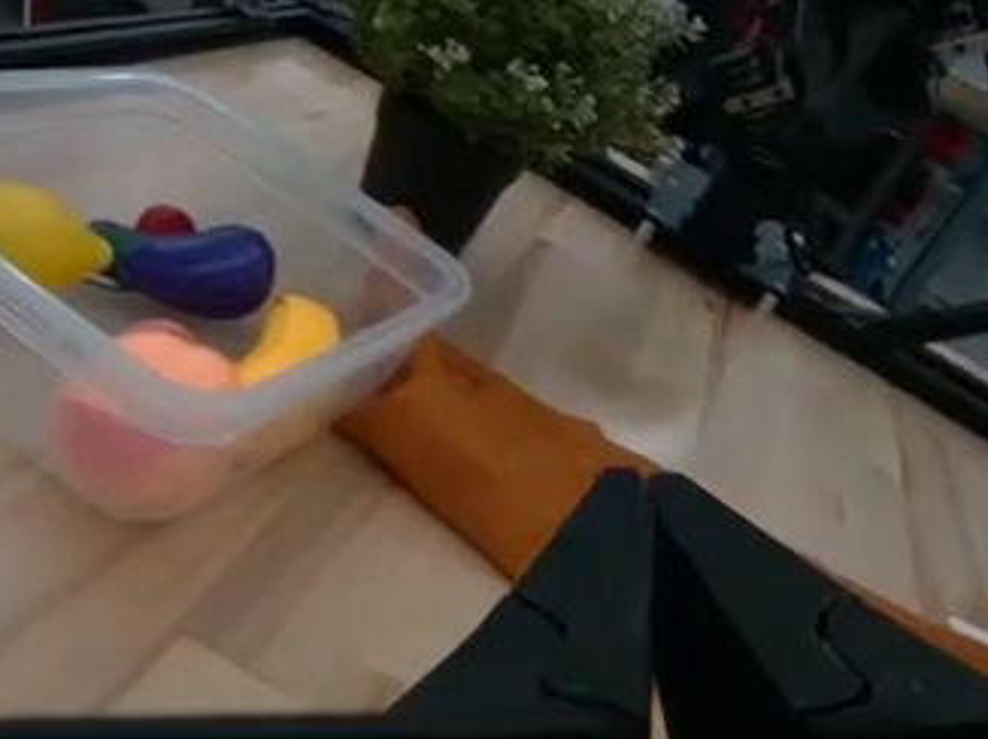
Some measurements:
<question>I need to line up with the yellow lemon at (31, 231). How far sideways? Answer in meters. Leave out the unit. Count right as positive.</question>
<answer>-0.186</answer>
<question>Please find the distance between the banana at (289, 331) and the gripper's fingertips. Answer in meters. Leave out the unit.</question>
<answer>0.268</answer>
<question>Say whether the arm needs to shift left or right to align with the red-orange round fruit at (143, 395).</question>
<answer>left</answer>
<question>Robot, how far forward along the approach axis is the yellow lemon at (31, 231) from your fingertips? Answer in meters. Leave out the unit.</question>
<answer>0.221</answer>
